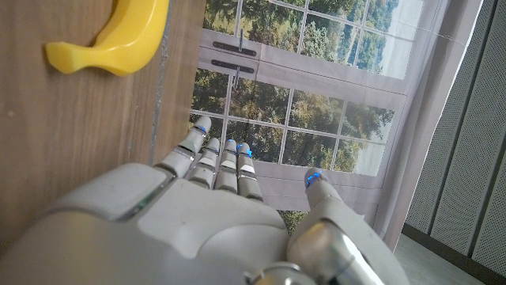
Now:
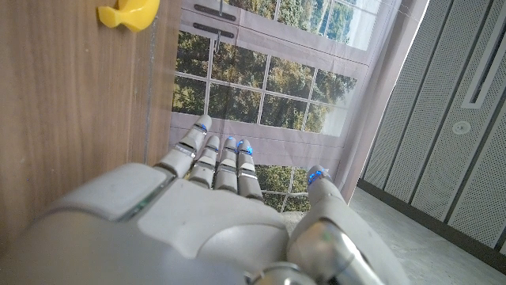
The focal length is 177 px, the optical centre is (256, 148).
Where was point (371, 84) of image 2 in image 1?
[411, 115]
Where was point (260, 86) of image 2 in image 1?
[282, 122]
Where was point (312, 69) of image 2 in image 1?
[341, 101]
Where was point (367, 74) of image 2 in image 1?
[405, 105]
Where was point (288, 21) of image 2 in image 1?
[312, 53]
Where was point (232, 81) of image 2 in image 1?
[251, 118]
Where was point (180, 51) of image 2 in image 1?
[197, 88]
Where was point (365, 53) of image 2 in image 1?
[402, 82]
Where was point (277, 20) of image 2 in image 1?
[300, 53]
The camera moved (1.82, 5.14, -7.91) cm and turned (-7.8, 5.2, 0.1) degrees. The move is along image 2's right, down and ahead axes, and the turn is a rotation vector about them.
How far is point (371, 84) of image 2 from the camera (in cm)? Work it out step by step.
In image 1: (411, 115)
Lens distortion: small
With the camera's turn undone = (411, 115) rotated by (7.8, -5.2, -0.1) degrees = (389, 92)
Parallax in x = 389 − 371 = 18 px
Pixels from centre = 389 − 256 = 133 px
Depth = (focal length × move right − pixels from centre × move ahead) ÷ parallax = (177 × 1.82 − 133 × (-7.91)) ÷ 18 = (322.14 − (-1052.03)) ÷ 18 = 1374.17 ÷ 18 = 76.3 cm
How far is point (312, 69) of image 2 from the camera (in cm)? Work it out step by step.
In image 1: (341, 101)
Lens distortion: small, but non-square pixels can throw off triangulation
Depth by eye ≈ 67.3 cm
